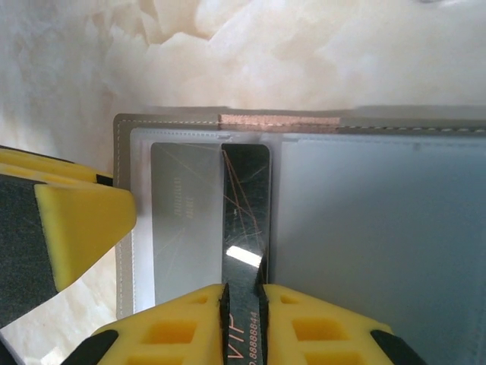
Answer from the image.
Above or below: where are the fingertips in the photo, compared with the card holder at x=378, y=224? Below
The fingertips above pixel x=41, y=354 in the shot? Yep
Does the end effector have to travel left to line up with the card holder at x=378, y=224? Nope
